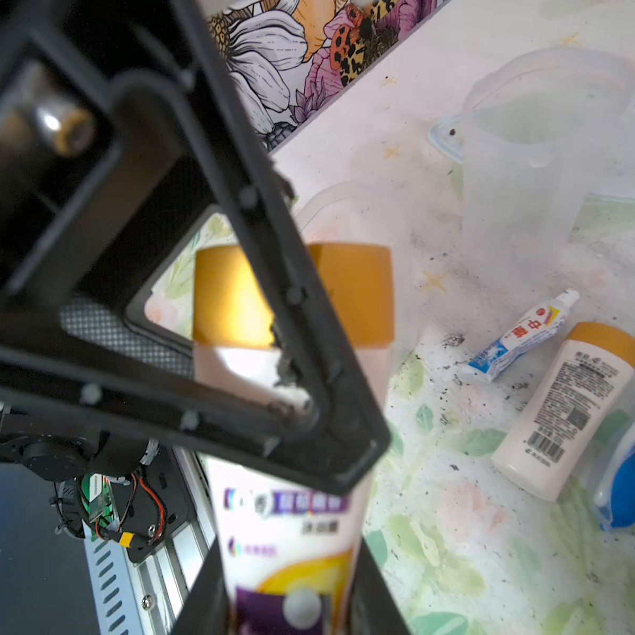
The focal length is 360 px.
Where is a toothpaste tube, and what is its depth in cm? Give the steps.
Location: (538, 325)
Opposite edges: (476, 371), (579, 294)
Apparent size = sqrt((579 - 476)^2 + (371 - 294)^2) = 129 px
True size ≈ 9.6 cm
Depth = focal length * true size / apparent size = 360 * 9.6 / 129 = 26.8 cm
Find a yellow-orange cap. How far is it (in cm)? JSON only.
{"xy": [609, 338], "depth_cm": 23.4}
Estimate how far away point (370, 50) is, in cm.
57.9
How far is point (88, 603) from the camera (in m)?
0.316
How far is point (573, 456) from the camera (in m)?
0.218
